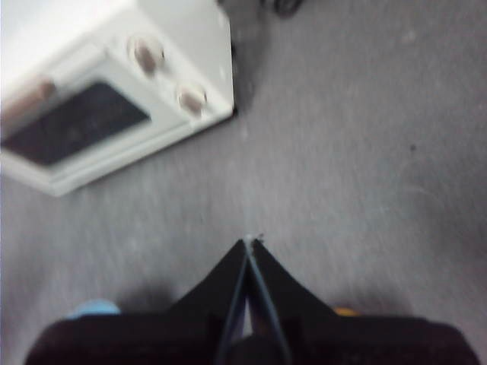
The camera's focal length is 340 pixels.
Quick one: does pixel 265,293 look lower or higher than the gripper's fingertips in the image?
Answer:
lower
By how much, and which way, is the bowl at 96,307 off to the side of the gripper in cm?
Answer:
left 16.5
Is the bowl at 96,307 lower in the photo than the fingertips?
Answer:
yes
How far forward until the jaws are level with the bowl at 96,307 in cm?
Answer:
18.2
